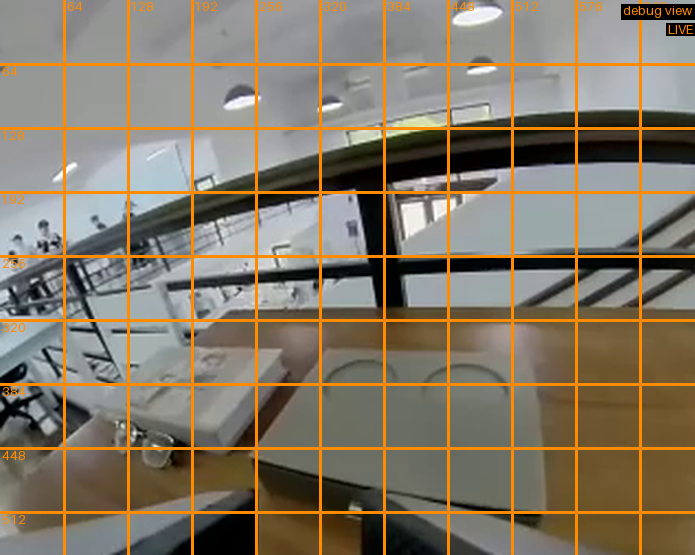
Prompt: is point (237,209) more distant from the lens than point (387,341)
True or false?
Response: true

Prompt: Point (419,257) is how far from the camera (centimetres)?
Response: ~66.5 cm

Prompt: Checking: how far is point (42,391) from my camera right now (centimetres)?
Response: ~180.4 cm

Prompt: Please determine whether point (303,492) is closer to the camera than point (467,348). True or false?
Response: true

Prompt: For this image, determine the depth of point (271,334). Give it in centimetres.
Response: ~62.1 cm

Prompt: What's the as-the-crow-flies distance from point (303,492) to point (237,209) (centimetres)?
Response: ~63.2 cm

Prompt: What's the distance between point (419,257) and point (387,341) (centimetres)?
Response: ~22.1 cm

